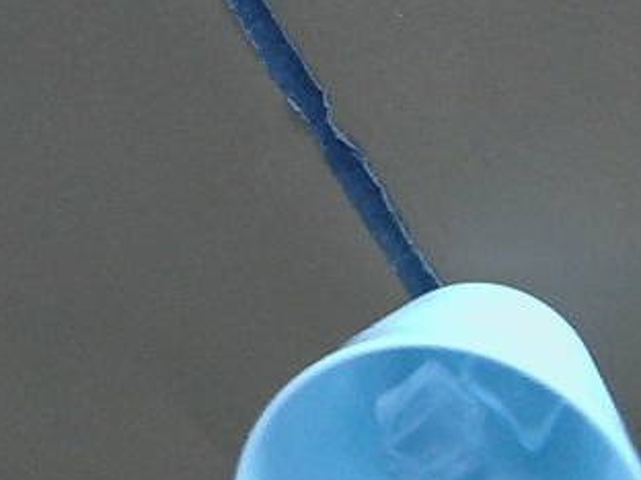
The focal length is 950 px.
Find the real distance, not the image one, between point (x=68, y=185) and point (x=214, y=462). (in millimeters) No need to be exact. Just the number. 88
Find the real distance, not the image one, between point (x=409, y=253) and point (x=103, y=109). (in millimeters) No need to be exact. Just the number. 93
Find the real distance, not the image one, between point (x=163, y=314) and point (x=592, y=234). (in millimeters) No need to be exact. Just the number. 118
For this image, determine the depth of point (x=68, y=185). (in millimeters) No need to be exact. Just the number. 267
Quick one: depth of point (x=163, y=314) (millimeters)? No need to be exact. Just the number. 268
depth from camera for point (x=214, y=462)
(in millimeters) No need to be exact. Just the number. 273
